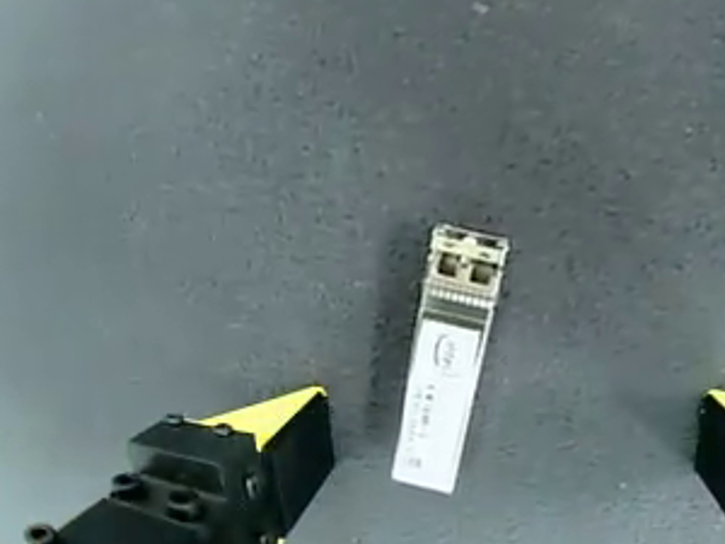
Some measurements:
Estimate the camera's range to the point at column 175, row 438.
8.3cm

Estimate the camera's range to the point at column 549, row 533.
10.4cm

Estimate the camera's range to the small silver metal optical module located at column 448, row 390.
9.5cm

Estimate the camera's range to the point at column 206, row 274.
11.9cm

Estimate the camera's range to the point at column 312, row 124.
10.5cm

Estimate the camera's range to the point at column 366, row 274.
10.6cm

